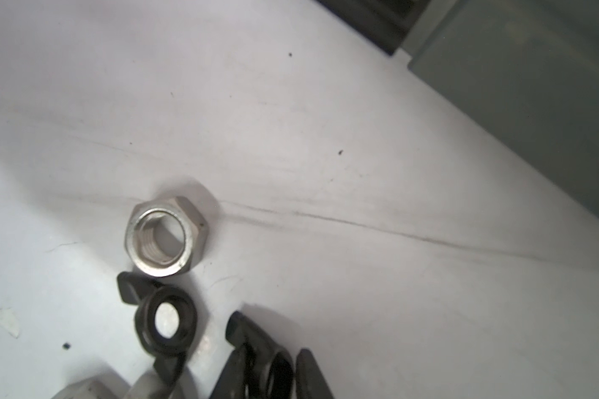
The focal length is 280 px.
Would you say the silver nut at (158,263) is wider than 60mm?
no

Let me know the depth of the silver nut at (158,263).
approx. 93mm

